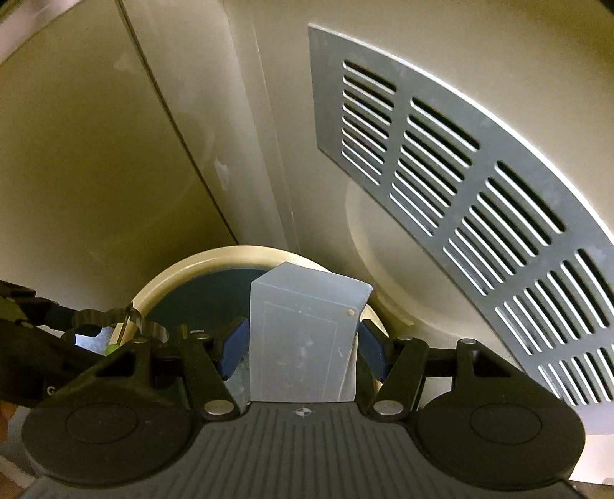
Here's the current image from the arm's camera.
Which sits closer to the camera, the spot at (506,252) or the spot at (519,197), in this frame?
spot at (519,197)
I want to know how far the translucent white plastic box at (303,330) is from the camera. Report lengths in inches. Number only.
5.3
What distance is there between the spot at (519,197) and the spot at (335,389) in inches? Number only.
4.8
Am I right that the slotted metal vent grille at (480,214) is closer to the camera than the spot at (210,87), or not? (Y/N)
Y
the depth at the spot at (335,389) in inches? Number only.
5.2
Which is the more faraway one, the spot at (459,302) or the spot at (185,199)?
spot at (185,199)
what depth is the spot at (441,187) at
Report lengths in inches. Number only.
5.1
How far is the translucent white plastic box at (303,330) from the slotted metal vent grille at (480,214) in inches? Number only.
4.0
